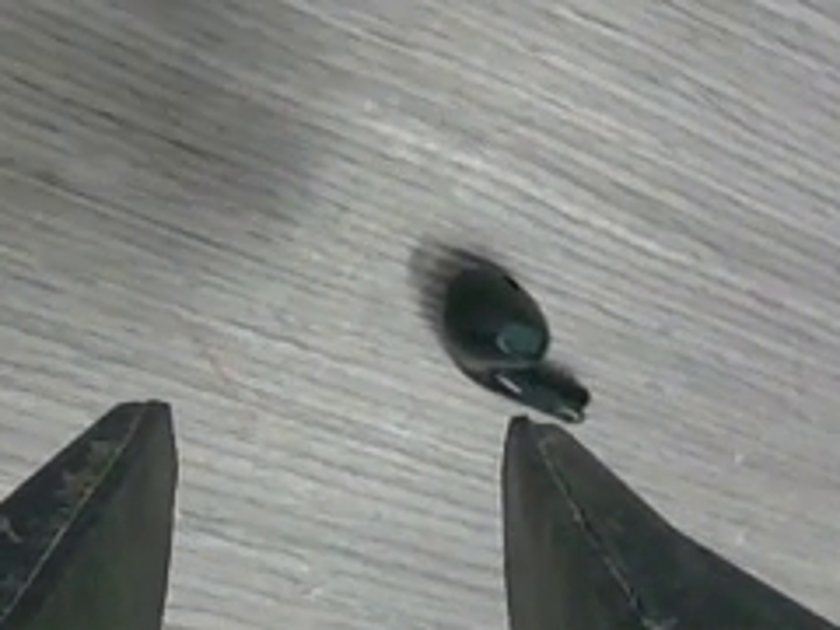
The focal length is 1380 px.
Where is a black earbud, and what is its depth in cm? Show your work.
Position in the image: (495, 330)
Edges: (461, 367), (543, 320)
Apparent span = sqrt((543 - 461)^2 + (367 - 320)^2) = 95 px
True span ≈ 1.3 cm
Distance from the camera = focal length * true span / apparent span = 1380 * 1.3 / 95 = 18.9 cm
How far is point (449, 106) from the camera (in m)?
0.181
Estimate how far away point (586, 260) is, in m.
0.196
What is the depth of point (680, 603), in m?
0.092
